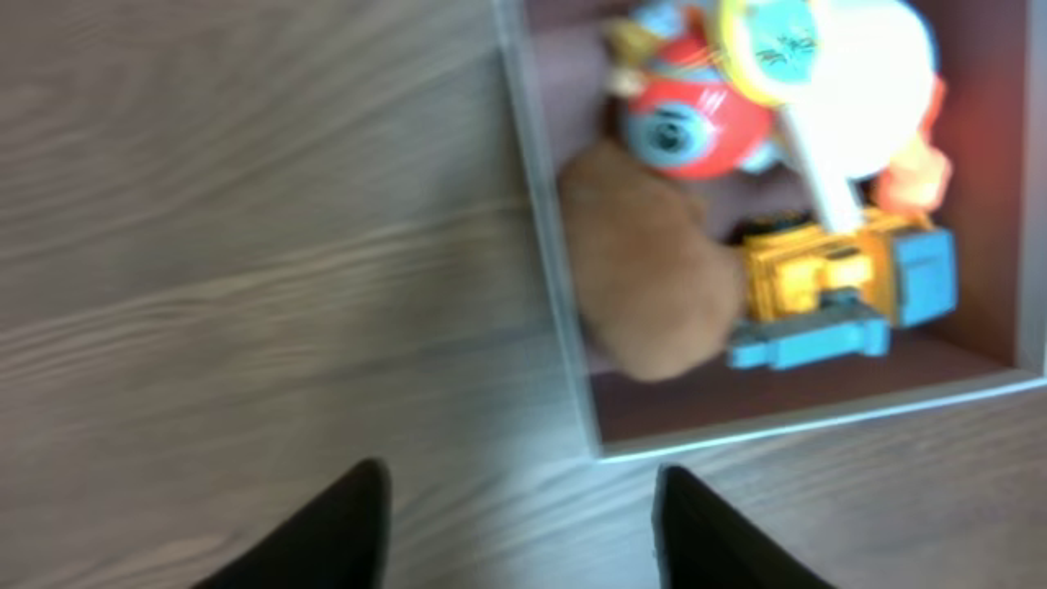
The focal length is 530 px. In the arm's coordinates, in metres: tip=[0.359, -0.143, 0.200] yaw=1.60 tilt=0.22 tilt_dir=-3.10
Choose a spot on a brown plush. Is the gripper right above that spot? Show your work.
Brown plush: at (660, 278)
Going straight down, the gripper lands at: (526, 269)
Error right in the image ≈ 0.053 m
Error up in the image ≈ 0.013 m
Image right, in the arm's axes = (cos(yaw), sin(yaw)) = (cos(1.60), sin(1.60)) = (-0.029, 1.000)
Image up, in the arm's axes = (-sin(yaw), cos(yaw)) = (-1.000, -0.029)
Move = error right × image right + error up × image up = 0.053 × (-0.029, 1.000) + 0.013 × (-1.000, -0.029) = (-0.015, 0.053) m
Target = tip + move = (0.359, -0.143) + (-0.015, 0.053) = (0.344, -0.090) m
Distance to move = √((-0.015)² + 0.053²) = 0.055 m
Lined up (within 0.02 m)? 0.055 ≥ 0.02, so no
